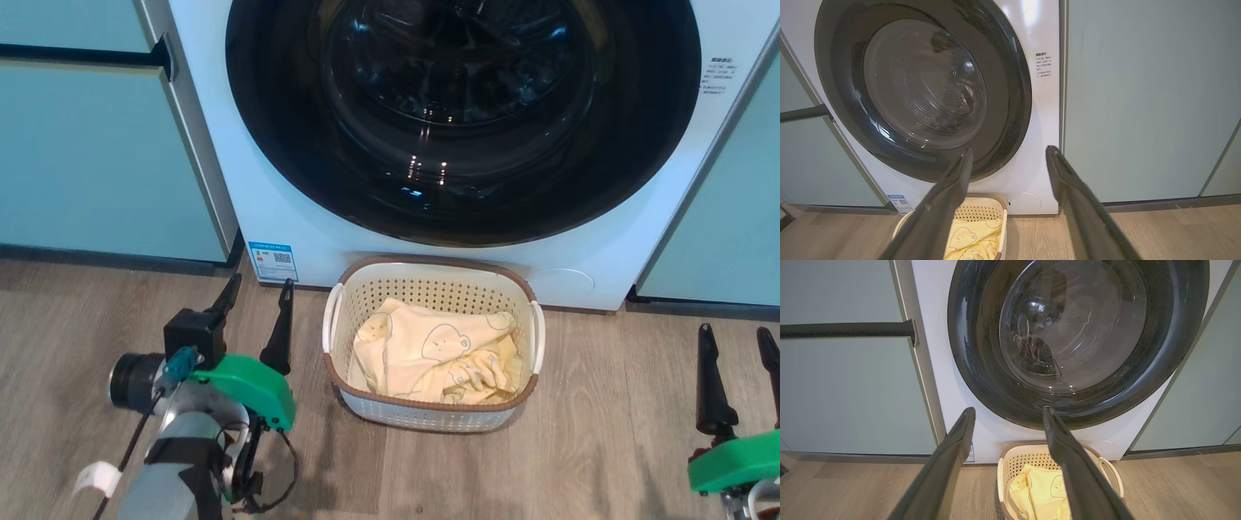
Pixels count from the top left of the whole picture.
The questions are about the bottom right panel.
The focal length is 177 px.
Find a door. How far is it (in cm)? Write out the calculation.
Pixel: (1169, 350)
Edge pixels: (950, 344), (1190, 344)
Span in pixels = 1190 - 950 = 240 px
Actual span: about 47.4 cm
Distance = focal length * actual span / span in pixels = 177 * 47.4 / 240 = 35.0 cm
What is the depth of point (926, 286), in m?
0.305
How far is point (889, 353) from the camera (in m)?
0.372
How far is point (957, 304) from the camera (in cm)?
29.9
